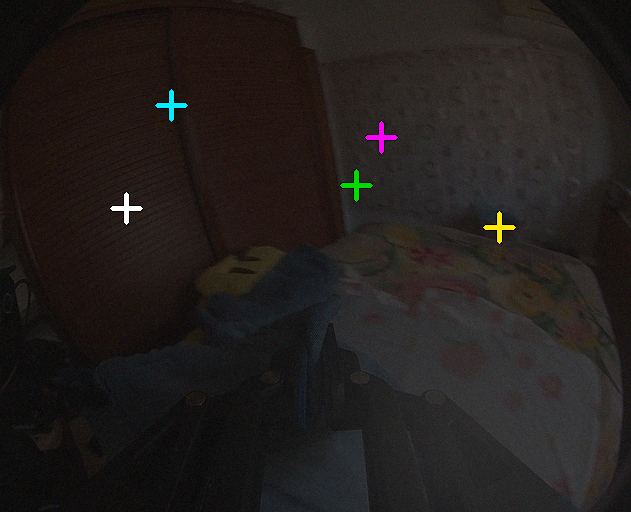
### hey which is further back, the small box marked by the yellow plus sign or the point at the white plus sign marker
small box marked by the yellow plus sign

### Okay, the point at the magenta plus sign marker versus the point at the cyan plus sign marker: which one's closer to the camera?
point at the cyan plus sign marker

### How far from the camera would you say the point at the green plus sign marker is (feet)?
7.5

